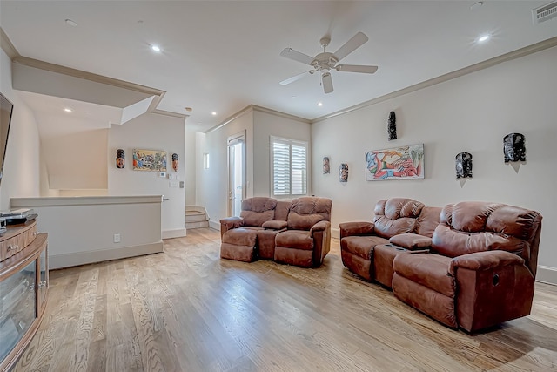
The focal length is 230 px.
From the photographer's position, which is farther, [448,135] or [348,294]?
[448,135]

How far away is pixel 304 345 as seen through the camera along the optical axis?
1.78 metres

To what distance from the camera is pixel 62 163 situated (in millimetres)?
4645

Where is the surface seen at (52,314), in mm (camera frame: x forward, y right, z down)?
(2207, -2159, 1223)

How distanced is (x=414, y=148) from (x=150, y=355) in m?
4.55

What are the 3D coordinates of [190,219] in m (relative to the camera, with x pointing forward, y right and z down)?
(6.66, -2.55, 0.98)

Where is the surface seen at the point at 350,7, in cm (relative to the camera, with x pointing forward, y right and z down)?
(229, 71, -177)

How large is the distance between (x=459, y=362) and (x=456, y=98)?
3.64 m

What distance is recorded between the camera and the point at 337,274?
3201 mm

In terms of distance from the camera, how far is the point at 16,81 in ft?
10.0

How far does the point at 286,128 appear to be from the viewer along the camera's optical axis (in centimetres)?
563

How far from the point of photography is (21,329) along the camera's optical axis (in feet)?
5.74

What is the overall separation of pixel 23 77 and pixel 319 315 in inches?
188

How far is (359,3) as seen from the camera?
2232 millimetres

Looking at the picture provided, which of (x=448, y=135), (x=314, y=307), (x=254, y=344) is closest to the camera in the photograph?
(x=254, y=344)

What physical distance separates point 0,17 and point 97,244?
9.69 feet

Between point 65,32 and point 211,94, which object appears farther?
point 211,94

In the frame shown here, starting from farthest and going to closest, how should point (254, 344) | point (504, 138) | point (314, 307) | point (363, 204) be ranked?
point (363, 204)
point (504, 138)
point (314, 307)
point (254, 344)

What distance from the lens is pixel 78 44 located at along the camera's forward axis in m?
2.79

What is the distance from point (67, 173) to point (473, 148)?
7.37 meters

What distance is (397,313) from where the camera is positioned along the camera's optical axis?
7.32ft

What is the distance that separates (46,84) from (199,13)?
105 inches
